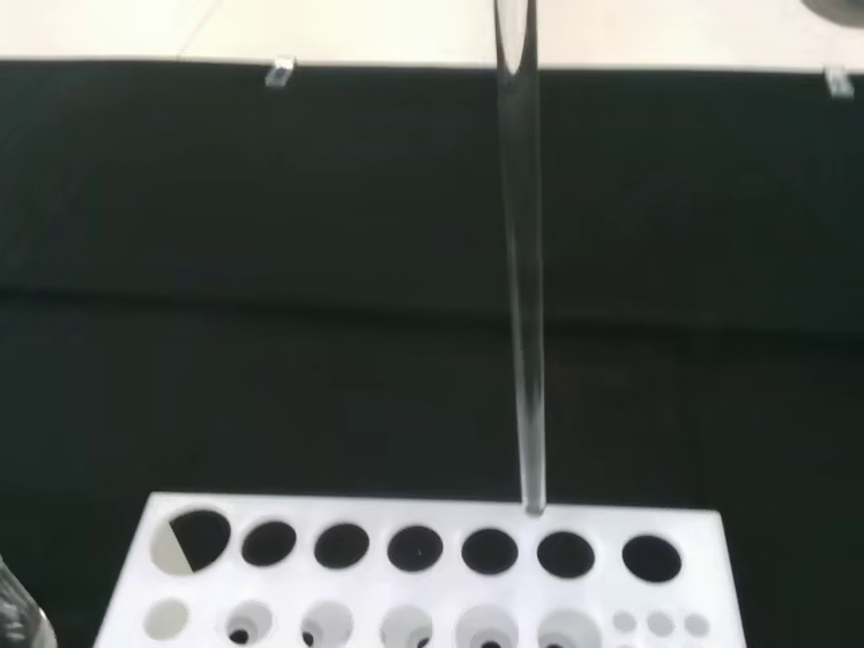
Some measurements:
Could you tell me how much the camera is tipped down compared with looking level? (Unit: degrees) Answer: 43 degrees.
